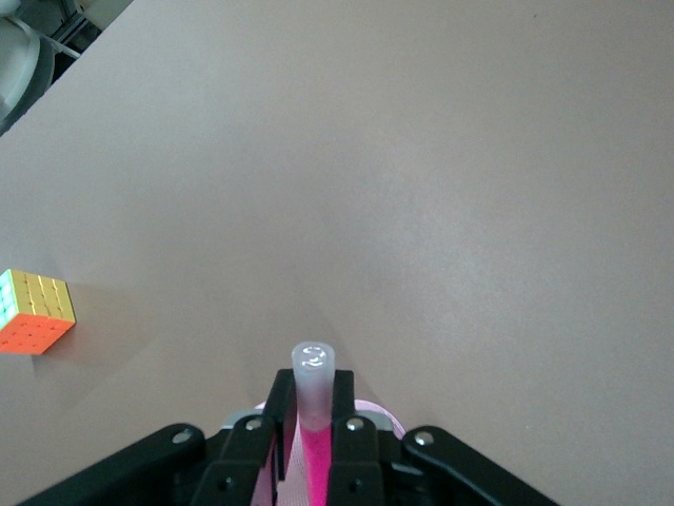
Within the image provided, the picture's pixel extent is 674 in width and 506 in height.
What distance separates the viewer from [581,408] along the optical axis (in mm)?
239

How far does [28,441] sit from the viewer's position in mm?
414

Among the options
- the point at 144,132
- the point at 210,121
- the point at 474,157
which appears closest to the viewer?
the point at 474,157

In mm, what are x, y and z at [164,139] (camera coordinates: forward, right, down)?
(459, -198, -133)

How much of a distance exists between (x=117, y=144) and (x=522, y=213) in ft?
1.516

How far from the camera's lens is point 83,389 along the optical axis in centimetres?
40.4

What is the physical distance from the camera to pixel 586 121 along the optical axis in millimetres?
282

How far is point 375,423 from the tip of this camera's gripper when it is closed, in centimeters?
2.8

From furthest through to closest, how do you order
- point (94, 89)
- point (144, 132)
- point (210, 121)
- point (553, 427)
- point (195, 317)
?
1. point (94, 89)
2. point (144, 132)
3. point (210, 121)
4. point (195, 317)
5. point (553, 427)

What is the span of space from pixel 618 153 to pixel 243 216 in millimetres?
299

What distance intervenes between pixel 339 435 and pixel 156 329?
0.325 meters

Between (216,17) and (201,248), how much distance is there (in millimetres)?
292

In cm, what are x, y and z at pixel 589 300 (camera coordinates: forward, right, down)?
(25.2, 15.5, 2.7)

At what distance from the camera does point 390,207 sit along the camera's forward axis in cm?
32.5

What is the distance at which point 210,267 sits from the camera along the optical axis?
0.382 metres

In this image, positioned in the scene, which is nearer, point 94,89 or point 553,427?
point 553,427

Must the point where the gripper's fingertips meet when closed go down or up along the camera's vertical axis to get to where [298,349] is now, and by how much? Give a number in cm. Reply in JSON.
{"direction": "up", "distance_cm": 2.9}

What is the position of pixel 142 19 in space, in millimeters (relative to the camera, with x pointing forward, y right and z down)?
(547, -267, -321)

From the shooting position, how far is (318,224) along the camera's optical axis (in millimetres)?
347

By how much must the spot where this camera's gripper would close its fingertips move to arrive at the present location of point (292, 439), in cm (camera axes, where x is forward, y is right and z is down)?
(-1.8, -0.7, 0.3)

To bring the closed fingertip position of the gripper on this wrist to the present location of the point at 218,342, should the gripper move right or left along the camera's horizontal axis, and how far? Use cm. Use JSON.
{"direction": "left", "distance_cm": 9.5}

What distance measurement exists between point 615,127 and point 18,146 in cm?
72.6

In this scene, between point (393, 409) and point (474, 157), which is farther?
point (474, 157)

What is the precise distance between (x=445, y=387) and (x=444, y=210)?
0.417 ft

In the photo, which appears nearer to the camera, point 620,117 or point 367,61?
point 620,117

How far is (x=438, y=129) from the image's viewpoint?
32.7cm

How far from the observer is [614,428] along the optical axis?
230 millimetres
